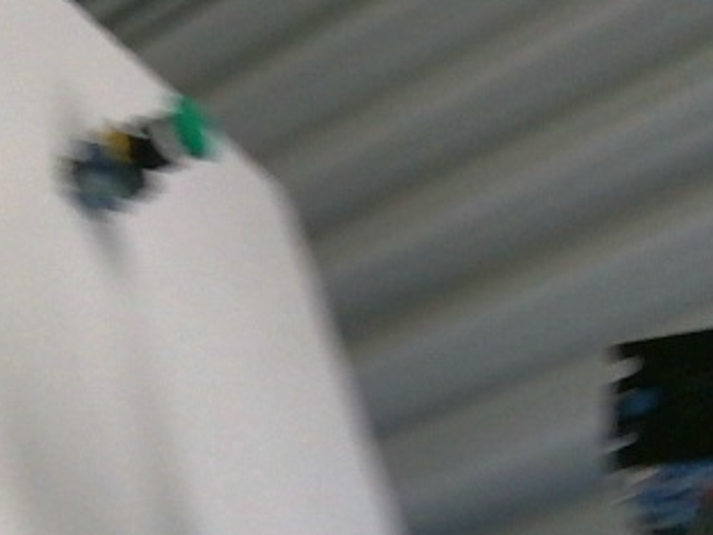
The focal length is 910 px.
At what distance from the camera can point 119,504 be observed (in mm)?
389

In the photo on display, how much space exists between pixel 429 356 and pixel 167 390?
0.52 meters

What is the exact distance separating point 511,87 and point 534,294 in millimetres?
224

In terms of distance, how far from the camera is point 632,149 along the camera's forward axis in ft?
3.27

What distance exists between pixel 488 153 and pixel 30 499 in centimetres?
76.8

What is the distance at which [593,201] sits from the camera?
996 millimetres

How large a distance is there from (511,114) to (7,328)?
74.6 cm

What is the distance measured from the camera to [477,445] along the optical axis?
0.95m

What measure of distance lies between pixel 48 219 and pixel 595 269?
0.66 meters

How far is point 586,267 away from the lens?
0.98 meters

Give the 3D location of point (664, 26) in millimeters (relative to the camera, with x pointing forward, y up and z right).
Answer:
(1021, 246, 312)

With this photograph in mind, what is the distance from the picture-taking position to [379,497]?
0.91 m

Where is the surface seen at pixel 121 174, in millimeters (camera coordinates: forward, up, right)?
(496, 51, -129)

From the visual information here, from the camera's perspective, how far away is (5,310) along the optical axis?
0.38m

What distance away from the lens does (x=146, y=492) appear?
0.42m

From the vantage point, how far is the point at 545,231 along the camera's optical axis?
99.6 centimetres

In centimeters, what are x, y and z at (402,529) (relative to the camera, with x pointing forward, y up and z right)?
(94.9, -27.5, 4.8)
